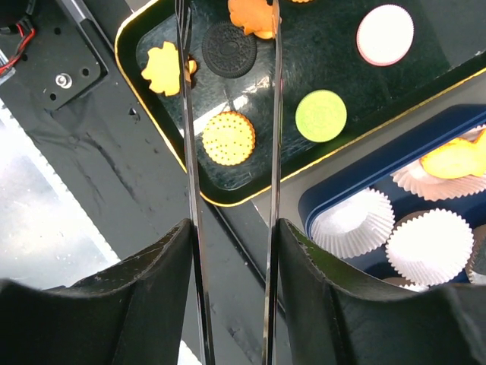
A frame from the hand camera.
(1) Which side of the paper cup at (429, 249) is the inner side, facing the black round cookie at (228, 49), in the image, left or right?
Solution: left
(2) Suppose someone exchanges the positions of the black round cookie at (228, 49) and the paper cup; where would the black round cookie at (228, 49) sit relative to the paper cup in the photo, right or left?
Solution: right
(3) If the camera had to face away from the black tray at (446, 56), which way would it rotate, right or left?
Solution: left
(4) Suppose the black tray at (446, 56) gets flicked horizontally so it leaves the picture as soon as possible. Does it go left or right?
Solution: right
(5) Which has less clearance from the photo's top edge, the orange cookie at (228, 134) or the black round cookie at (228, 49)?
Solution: the black round cookie
